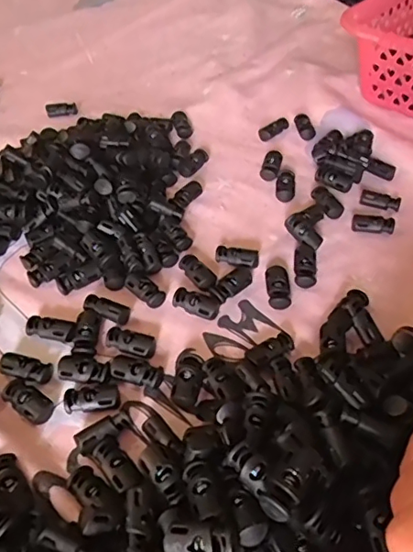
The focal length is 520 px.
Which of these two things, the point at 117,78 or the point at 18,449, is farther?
the point at 117,78

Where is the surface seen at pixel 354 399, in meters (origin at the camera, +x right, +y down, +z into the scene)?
(0.070, 0.058, 0.250)

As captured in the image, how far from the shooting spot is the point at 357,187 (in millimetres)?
385

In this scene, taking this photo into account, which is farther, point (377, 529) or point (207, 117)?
point (207, 117)

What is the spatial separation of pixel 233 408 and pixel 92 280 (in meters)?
0.131

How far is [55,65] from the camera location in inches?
21.14

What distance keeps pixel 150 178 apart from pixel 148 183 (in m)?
0.014

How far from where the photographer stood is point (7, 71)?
53.1 centimetres

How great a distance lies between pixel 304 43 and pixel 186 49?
5.03 inches

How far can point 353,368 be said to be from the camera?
270 mm

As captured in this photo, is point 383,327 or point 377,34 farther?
point 377,34

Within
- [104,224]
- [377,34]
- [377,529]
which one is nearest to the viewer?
[377,529]

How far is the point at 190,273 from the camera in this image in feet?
1.075

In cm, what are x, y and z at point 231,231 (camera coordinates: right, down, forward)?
(1.7, -3.1, 36.2)

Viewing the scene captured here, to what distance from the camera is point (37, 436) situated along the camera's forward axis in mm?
268

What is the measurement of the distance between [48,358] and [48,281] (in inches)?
2.21

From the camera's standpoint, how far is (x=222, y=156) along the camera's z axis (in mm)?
420

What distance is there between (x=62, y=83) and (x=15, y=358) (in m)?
0.328

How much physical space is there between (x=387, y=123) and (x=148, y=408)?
317 millimetres

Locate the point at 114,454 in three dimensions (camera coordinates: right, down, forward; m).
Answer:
(-0.043, 0.083, 0.252)

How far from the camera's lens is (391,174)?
1.262 feet

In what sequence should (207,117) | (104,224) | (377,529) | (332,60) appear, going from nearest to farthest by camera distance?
(377,529) < (104,224) < (207,117) < (332,60)

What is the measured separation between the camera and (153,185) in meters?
0.384
